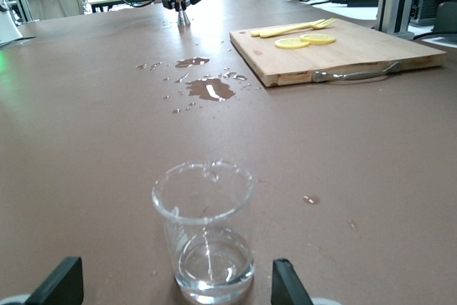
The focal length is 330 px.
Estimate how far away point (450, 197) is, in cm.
21.2
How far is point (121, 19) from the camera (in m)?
1.26
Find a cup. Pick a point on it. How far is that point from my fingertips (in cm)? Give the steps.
Where the fingertips would meet: at (180, 266), depth ≈ 16.4 cm
Cup: at (202, 198), depth ≈ 23.9 cm
Forward = object depth − fingertip depth = 23.9 − 16.4 = 7.5 cm
Right of the fingertips ≈ 1.1 cm
Down from the fingertips ≈ -2.2 cm
Straight-line distance = √(forward² + right² + down²) = √(7.5² + 1.1² + (-2.2)²) = 7.9 cm
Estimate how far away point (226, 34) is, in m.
0.77
